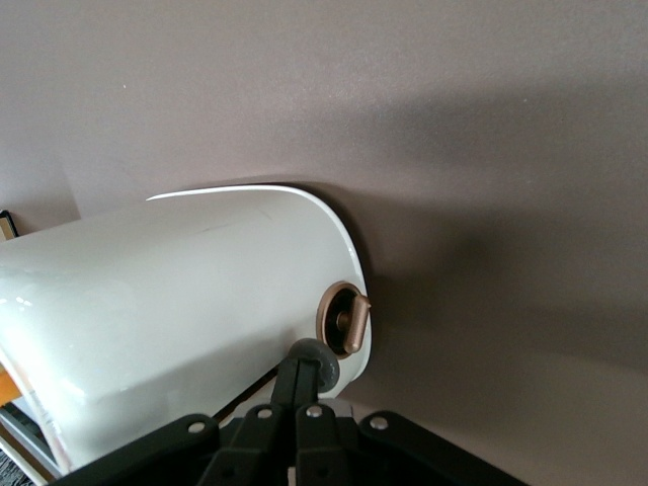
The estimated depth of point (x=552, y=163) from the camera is 16.0 centimeters.
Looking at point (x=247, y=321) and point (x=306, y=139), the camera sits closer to point (x=247, y=321).
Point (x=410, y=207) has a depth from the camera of 20.3 centimeters.
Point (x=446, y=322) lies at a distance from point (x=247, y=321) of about 11.3 centimeters.
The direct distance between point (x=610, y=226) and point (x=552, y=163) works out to 3.4 centimeters.
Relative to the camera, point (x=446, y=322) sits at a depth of 21.3 centimeters.
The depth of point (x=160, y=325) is 13.1 centimeters.
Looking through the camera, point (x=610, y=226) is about 15.5 centimeters away.
